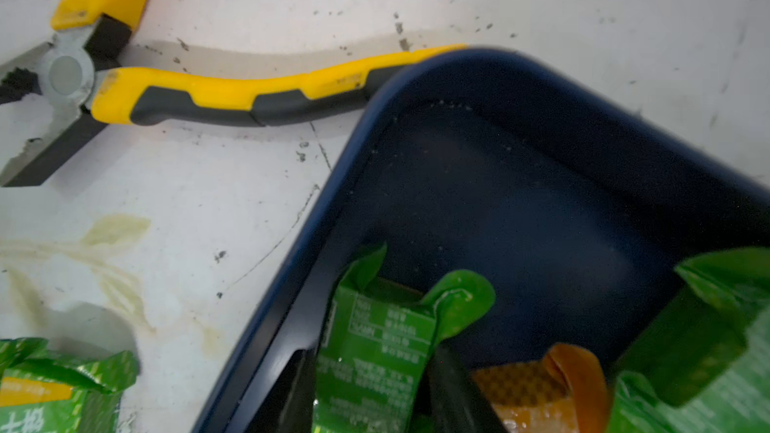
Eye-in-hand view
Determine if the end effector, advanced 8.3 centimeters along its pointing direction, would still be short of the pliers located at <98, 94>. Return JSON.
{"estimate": false}
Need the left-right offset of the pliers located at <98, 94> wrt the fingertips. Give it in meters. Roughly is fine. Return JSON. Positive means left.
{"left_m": 0.09}
